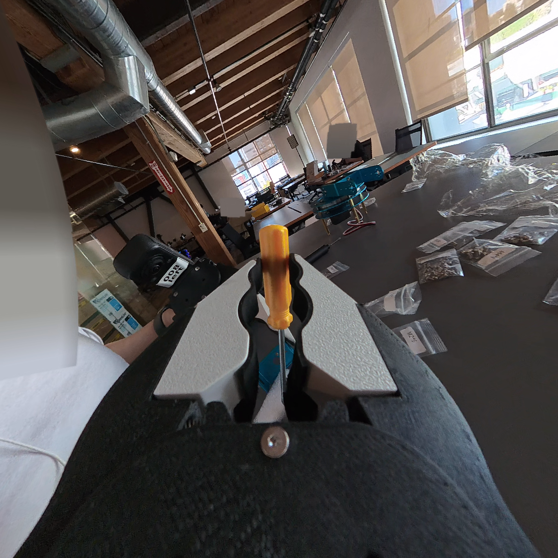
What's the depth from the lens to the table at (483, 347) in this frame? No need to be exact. It's roughly 17 centimetres from the lens.
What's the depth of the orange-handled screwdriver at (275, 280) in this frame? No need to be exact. Maybe 14 centimetres.
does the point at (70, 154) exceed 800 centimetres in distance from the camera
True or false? false
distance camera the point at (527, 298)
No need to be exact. Close to 19 centimetres.
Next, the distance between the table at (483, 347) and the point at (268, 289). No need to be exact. My estimate is 16 centimetres.
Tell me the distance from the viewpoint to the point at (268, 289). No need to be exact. Around 15 centimetres.
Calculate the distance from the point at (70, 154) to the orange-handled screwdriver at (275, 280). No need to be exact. I'd say 576 centimetres.
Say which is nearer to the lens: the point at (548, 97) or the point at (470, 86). The point at (548, 97) is closer to the camera.
